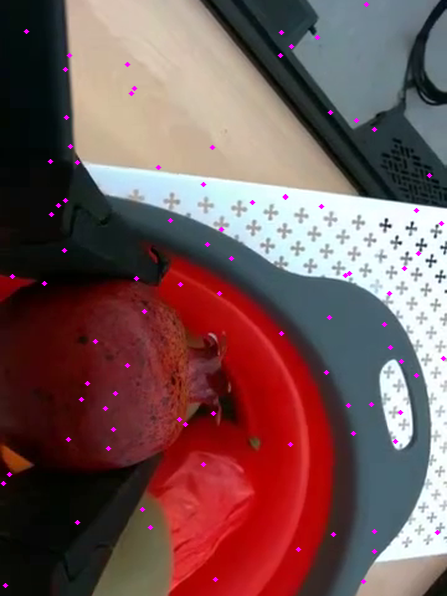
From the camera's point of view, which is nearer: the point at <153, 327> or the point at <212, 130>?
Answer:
the point at <153, 327>
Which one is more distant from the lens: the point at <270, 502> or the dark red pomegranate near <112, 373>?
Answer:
the point at <270, 502>
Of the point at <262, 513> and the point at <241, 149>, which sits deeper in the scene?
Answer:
the point at <241, 149>
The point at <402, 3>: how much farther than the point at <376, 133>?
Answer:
~0.440 metres
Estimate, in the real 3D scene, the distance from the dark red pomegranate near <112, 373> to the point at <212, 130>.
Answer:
~0.283 metres
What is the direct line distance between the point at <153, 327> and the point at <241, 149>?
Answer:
~0.275 metres
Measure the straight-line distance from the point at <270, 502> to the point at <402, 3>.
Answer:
~1.327 metres
